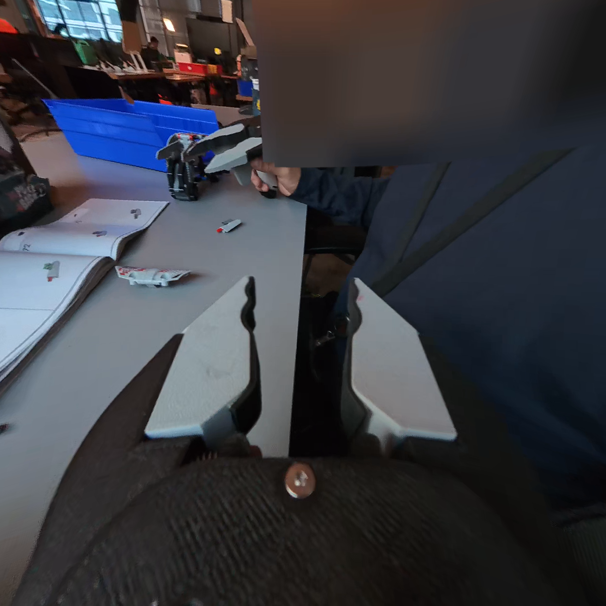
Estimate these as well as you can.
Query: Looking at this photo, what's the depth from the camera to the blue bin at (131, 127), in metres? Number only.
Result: 0.51
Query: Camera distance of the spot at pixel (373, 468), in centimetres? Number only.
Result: 5
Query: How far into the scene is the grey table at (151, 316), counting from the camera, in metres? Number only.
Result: 0.25
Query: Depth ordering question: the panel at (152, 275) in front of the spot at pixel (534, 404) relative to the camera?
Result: No
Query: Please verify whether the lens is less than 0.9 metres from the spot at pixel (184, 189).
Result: Yes
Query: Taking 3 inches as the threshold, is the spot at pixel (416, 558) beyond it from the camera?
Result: No
